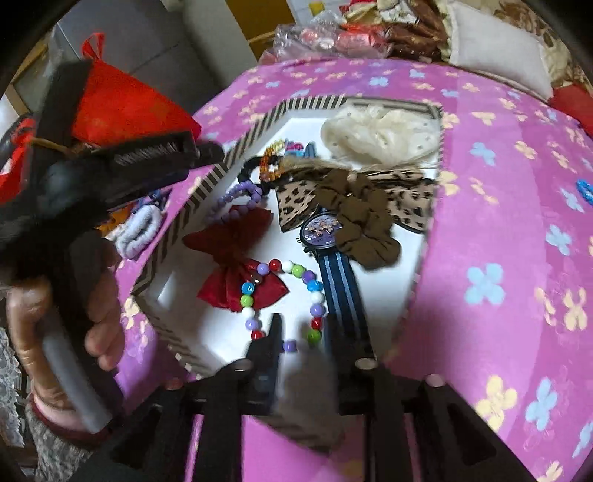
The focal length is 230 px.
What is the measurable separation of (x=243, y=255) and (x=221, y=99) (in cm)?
55.3

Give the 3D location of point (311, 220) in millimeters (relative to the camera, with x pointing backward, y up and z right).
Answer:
(-183, 34, 11)

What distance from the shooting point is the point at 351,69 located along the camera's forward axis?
1.280ft

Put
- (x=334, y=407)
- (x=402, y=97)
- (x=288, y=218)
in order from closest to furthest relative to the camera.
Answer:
(x=334, y=407), (x=288, y=218), (x=402, y=97)

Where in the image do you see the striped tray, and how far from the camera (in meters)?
[208, 185], 0.238 meters

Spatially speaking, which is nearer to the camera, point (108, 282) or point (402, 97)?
point (108, 282)

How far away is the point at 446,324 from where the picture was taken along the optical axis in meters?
0.126

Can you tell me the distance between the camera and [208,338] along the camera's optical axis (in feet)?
0.576

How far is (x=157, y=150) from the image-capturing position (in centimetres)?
8.6

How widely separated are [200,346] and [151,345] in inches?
3.12

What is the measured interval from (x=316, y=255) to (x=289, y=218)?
0.052 meters

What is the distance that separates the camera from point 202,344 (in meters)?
0.175

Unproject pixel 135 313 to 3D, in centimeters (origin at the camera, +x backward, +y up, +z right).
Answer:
(-22.5, -6.3, -20.2)

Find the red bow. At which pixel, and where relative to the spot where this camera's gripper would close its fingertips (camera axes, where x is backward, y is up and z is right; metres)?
(237, 259), offset (-0.055, 0.039, -0.052)

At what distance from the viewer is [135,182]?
0.084 m

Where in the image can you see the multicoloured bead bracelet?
[281, 296]

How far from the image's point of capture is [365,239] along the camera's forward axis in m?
0.145

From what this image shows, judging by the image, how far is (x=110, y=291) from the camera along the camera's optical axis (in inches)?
3.95

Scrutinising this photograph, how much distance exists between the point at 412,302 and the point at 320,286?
0.067 metres

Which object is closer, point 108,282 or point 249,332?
point 108,282

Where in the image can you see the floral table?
[500, 222]
